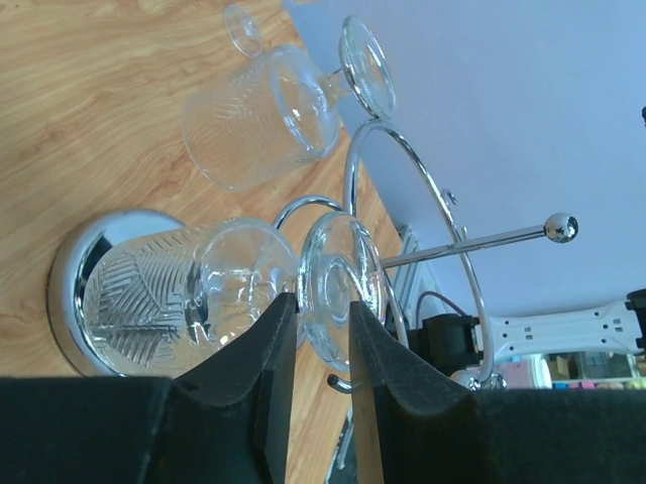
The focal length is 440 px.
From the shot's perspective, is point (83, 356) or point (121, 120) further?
point (121, 120)

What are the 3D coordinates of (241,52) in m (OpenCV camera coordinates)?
(-0.103, -0.239, 0.551)

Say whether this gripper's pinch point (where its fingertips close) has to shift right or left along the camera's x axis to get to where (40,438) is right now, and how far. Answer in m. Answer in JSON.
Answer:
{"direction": "left", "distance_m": 0.019}

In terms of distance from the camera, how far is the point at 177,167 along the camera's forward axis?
417 mm

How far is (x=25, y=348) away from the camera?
0.27 meters

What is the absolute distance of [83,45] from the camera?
14.13 inches

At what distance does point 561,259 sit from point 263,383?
90.5 cm

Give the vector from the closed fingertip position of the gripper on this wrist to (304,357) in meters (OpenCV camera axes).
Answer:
(-0.021, 0.116, 0.365)

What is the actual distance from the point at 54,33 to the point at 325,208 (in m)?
0.38

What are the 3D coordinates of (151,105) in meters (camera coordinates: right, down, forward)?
(-0.160, -0.128, 0.407)

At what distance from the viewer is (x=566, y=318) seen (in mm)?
568

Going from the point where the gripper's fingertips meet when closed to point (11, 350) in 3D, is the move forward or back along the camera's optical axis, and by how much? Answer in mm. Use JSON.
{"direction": "forward", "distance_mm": 118}

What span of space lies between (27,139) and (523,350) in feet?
1.91

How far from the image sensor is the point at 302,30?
0.75 m

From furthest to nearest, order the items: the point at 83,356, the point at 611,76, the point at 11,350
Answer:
the point at 611,76 → the point at 83,356 → the point at 11,350

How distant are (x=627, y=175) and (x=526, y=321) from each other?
34.4cm

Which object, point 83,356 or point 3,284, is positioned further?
point 83,356

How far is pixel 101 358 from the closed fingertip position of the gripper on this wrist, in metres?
0.21

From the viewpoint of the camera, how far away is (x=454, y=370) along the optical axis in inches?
23.63

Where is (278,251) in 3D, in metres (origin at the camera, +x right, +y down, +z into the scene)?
(-0.018, 0.004, 0.176)

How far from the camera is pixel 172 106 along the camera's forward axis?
1.404 feet

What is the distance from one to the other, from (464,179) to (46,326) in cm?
71.7

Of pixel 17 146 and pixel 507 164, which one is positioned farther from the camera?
pixel 507 164

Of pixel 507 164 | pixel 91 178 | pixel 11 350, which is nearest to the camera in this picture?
pixel 11 350

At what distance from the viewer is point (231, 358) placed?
87 mm

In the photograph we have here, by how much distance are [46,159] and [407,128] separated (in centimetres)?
61.7

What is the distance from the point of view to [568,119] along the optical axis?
70.1 centimetres
